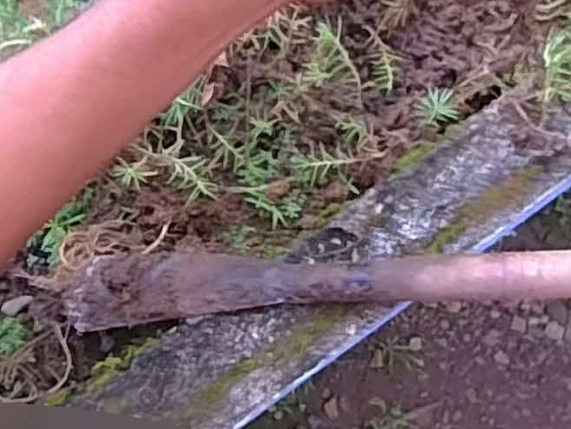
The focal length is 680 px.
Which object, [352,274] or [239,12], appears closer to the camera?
[239,12]

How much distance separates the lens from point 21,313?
405 mm

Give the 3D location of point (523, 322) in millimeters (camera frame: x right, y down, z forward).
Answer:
(514, 238, 1495)

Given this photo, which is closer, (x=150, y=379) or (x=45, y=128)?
(x=45, y=128)

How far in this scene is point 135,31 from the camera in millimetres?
265

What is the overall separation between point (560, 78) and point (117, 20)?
28.4 cm

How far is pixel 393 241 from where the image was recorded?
15.40 inches

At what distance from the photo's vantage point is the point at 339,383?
4.500 ft

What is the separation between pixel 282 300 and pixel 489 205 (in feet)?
0.451

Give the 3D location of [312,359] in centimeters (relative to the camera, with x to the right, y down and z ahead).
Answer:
(1.5, 7.9, 36.0)

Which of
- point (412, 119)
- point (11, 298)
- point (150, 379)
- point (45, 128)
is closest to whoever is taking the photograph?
point (45, 128)

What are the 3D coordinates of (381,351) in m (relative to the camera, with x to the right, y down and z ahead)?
(0.201, 0.289, 1.418)

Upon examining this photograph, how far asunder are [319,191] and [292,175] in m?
0.020

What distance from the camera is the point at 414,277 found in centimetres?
34.9

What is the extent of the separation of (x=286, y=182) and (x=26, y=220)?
0.630 feet

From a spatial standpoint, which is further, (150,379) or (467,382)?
(467,382)

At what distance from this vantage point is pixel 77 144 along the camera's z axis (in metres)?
0.283

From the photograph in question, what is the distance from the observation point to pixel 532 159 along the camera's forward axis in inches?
16.38

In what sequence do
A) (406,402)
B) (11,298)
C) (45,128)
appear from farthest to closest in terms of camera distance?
(406,402)
(11,298)
(45,128)

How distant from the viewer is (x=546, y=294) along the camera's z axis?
34.0 cm

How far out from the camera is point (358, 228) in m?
0.391

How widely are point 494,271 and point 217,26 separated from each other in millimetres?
178

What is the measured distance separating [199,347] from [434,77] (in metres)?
0.270
